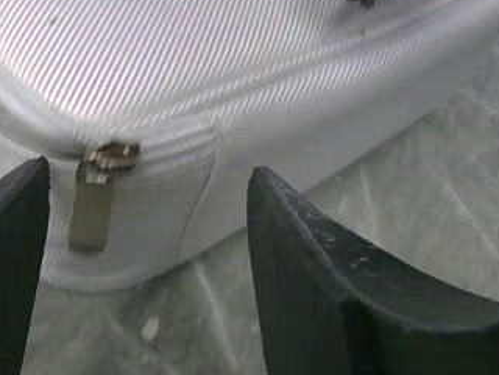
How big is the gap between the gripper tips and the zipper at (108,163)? approx. 10 mm
